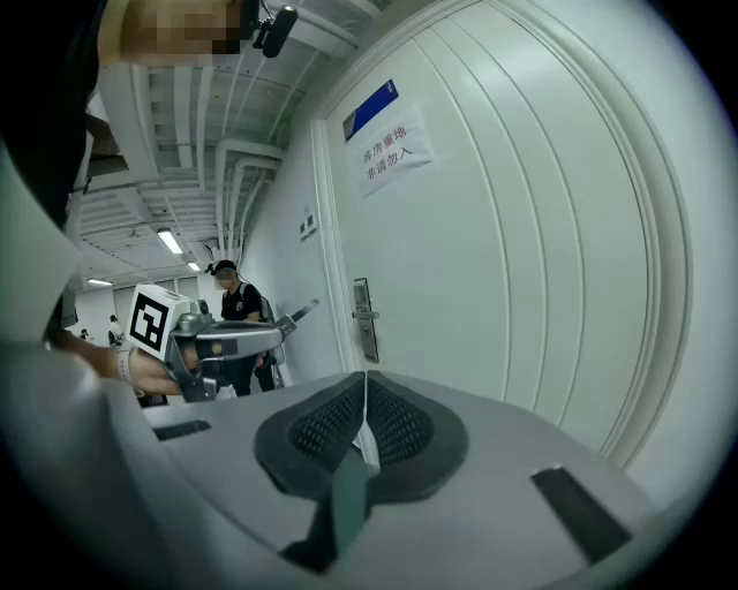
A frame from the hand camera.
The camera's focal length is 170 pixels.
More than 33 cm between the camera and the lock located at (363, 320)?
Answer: yes
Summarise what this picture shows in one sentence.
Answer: A fisheye view over a gripper shows a pale door with a paper notice on it, another hand-worn gripper with a black-and-white marker to the left, and people in the room behind.
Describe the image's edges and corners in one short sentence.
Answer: The corners are dark and the edges are curved by a fisheye lens.
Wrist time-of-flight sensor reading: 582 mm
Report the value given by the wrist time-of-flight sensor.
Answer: 582 mm
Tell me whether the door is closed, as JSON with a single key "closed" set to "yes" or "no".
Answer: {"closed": "yes"}
